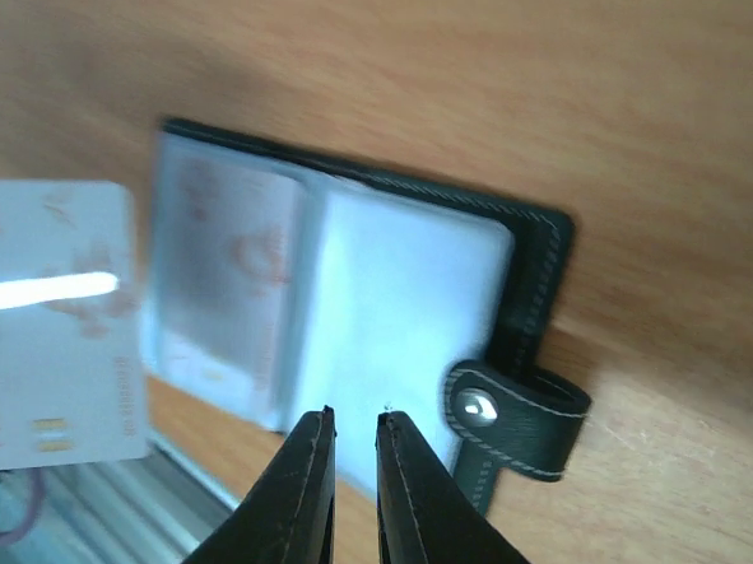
Which way should the pale VIP card located at (47, 390) slide to get farther from the centre of the photo, left or right?
=> left
Suppose a hand presses on the camera-view right side of the pale VIP card located at (47, 390) and shoves it sideways; will the pale VIP card located at (47, 390) go away from the gripper or toward the gripper?
=> away from the gripper
